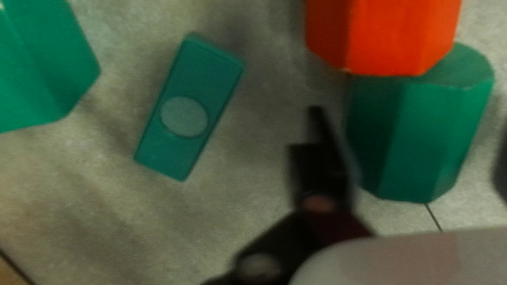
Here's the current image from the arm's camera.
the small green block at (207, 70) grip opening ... 0.02 m
